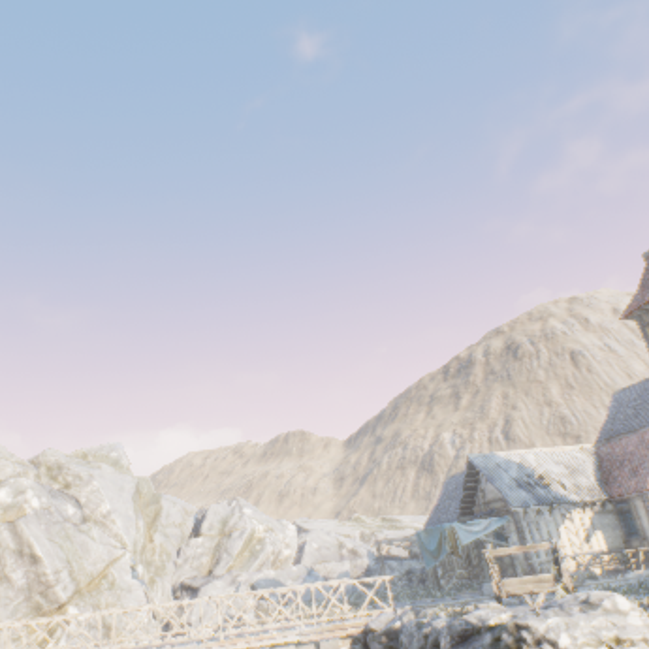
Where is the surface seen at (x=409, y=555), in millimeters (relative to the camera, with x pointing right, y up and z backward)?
(5553, -16493, -43809)

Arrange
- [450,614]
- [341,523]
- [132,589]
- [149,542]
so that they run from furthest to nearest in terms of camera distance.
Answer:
1. [341,523]
2. [149,542]
3. [132,589]
4. [450,614]

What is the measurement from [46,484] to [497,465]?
2774 centimetres

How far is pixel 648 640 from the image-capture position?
11854mm

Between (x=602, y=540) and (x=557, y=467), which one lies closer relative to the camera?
(x=602, y=540)

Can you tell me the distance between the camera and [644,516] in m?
30.3

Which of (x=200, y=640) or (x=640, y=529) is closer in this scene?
(x=200, y=640)

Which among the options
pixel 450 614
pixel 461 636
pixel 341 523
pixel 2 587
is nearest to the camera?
pixel 461 636

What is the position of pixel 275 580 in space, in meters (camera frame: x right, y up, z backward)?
(-3.22, -15.46, -35.92)

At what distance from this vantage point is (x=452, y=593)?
28.5 meters

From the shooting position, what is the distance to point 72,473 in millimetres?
38113

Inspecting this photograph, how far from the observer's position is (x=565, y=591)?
13.8 m

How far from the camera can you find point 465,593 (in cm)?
2952

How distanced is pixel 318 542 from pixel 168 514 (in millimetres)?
10805

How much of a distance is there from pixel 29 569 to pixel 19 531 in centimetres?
213

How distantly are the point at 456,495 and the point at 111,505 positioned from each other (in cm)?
2153

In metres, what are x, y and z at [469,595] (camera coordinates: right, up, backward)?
(6.11, -12.07, -27.79)

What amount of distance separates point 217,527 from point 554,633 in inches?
1252

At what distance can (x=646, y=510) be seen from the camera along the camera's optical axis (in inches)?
1187

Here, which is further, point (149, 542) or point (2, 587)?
point (149, 542)

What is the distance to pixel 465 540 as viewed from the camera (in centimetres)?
2921

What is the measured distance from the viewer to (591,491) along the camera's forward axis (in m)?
32.0

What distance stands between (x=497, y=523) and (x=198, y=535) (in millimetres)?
20055
